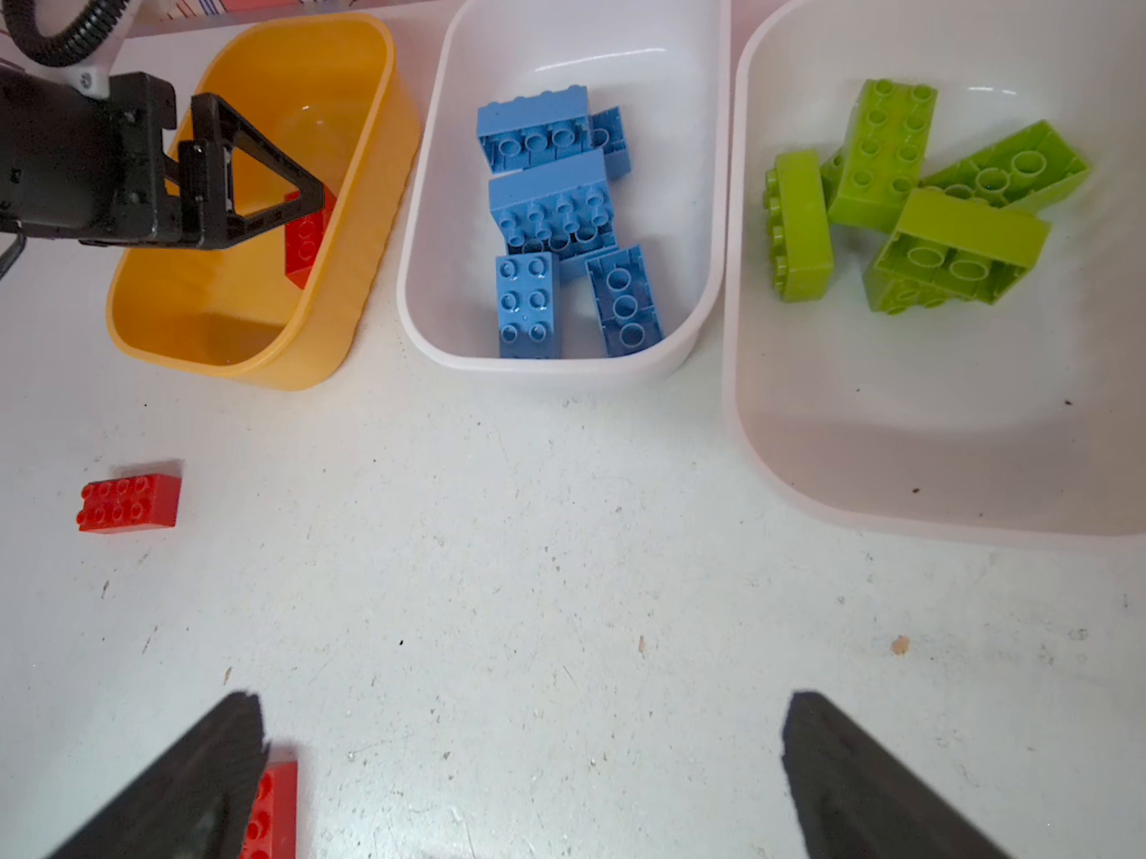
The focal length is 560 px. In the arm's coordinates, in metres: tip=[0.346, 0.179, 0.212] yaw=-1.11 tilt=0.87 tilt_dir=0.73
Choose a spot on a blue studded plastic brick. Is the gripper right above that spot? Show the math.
Blue studded plastic brick: at (533, 129)
Going straight down, the gripper lands at: (637, 661)
Offset right in the image ≈ -0.029 m
Offset up in the image ≈ 0.263 m
Image right, in the arm's axes = (cos(yaw), sin(yaw)) = (cos(-1.11), sin(-1.11)) = (0.445, -0.896)
Image up, in the arm's axes = (-sin(yaw), cos(yaw)) = (0.896, 0.445)
Move = offset right × image right + offset up × image up = -0.029 × (0.445, -0.896) + 0.263 × (0.896, 0.445) = (0.223, 0.143) m
Target = tip + move = (0.346, 0.179) + (0.223, 0.143) = (0.569, 0.322) m
Distance to move = √(0.223² + 0.143²) = 0.265 m
Lined up (within 0.02 m)? 0.265 ≥ 0.02, so no
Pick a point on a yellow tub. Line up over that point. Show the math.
Yellow tub: at (210, 313)
Going straight down, the gripper lands at: (637, 661)
Offset right in the image ≈ -0.297 m
Offset up in the image ≈ 0.225 m
Image right, in the arm's axes = (cos(yaw), sin(yaw)) = (cos(-1.11), sin(-1.11)) = (0.445, -0.896)
Image up, in the arm's axes = (-sin(yaw), cos(yaw)) = (0.896, 0.445)
Move = offset right × image right + offset up × image up = -0.297 × (0.445, -0.896) + 0.225 × (0.896, 0.445) = (0.069, 0.366) m
Target = tip + move = (0.346, 0.179) + (0.069, 0.366) = (0.415, 0.545) m
Distance to move = √(0.069² + 0.366²) = 0.372 m
Lined up to begin with (within 0.02 m)? 0.372 ≥ 0.02, so no
